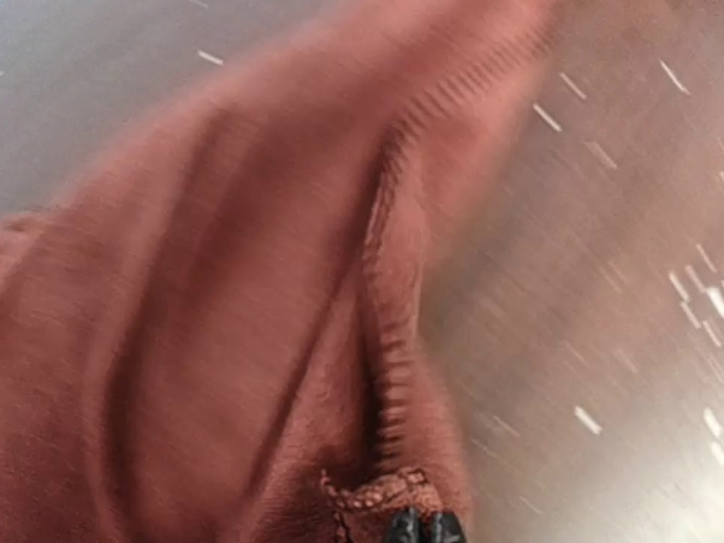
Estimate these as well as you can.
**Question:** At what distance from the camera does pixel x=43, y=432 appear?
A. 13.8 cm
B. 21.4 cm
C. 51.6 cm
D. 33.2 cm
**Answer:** A

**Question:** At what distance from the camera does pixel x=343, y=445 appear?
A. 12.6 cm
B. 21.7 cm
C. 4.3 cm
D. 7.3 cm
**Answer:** A

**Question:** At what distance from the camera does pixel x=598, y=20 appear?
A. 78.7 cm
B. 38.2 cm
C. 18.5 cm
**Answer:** C

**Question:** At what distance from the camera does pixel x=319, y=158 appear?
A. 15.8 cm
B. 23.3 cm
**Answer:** A

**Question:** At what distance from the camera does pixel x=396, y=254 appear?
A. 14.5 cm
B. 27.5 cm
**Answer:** A

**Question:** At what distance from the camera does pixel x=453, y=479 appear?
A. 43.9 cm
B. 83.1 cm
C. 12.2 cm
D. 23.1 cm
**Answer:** C

